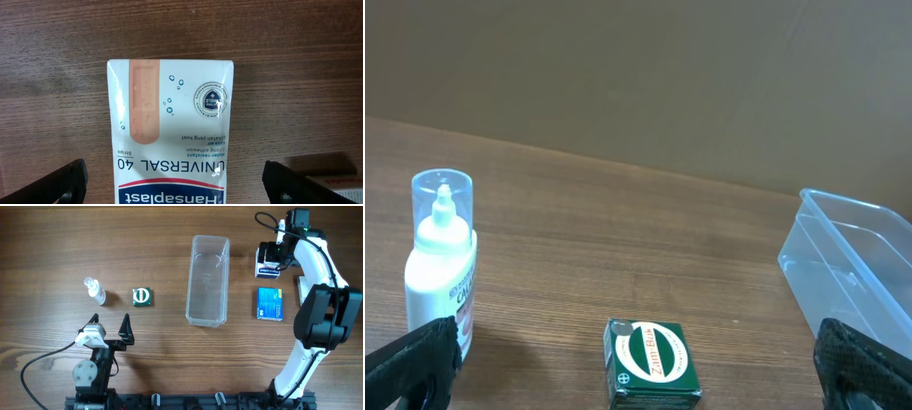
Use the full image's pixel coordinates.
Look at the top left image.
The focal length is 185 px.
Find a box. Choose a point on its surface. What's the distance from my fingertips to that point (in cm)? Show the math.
Where the fingertips would meet: at (179, 168), depth ≈ 9.5 cm
Box: at (169, 124), depth ≈ 11.8 cm
Ahead = object depth − fingertip depth = 11.8 − 9.5 = 2.3 cm
Right of the fingertips ≈ -0.6 cm
Down from the fingertips ≈ -2.0 cm
Distance = √(ahead² + right² + down²) = √(2.3² + (-0.6)² + (-2.0)²) = 3.1 cm
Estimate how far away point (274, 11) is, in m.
0.149
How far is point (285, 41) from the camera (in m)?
0.152
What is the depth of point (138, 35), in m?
0.151
